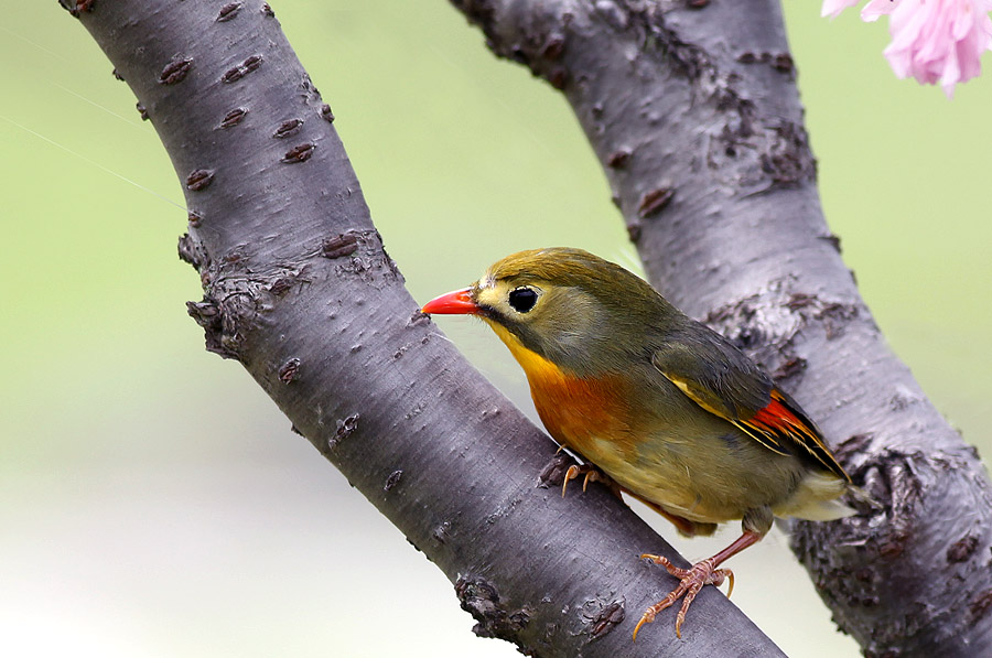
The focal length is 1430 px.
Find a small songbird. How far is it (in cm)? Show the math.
Position in the image: (657, 403)
Edges: (492, 268), (829, 519)
Size in pixels = sqrt((829 - 492)^2 + (519 - 268)^2) = 420 px
True size ≈ 10.2 cm
Depth = focal length * true size / size in pixels = 1430 * 10.2 / 420 = 34.7 cm
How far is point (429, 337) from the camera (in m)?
0.303
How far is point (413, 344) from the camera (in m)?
0.300
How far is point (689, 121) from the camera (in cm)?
41.4
